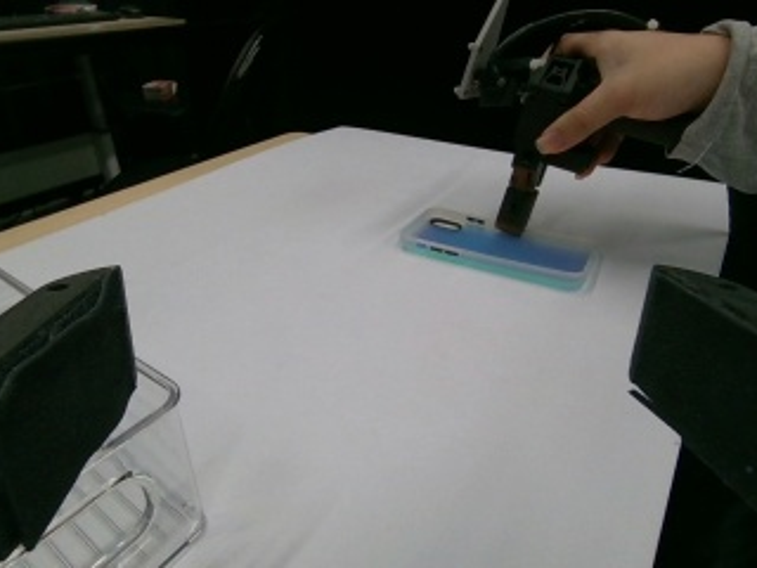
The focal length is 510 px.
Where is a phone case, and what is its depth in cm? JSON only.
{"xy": [445, 235], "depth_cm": 43.5}
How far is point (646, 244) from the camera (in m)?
0.428
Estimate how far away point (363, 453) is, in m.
0.245
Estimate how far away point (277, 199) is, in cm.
52.4
